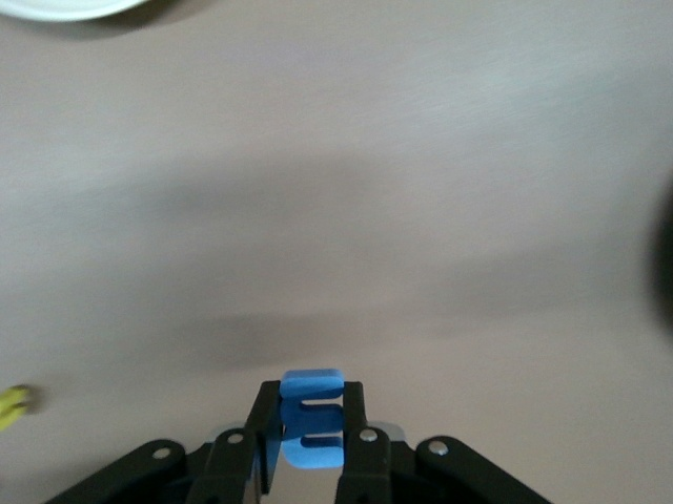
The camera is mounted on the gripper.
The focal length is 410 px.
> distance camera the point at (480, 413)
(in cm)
Roughly 26.8 centimetres
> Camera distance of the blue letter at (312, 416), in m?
Roughly 0.142 metres
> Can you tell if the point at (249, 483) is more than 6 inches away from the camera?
No
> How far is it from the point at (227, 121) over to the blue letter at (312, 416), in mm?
Roughly 166 millimetres
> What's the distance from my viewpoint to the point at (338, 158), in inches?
Roughly 9.1 inches
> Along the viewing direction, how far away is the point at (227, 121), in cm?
Roughly 22.7 centimetres
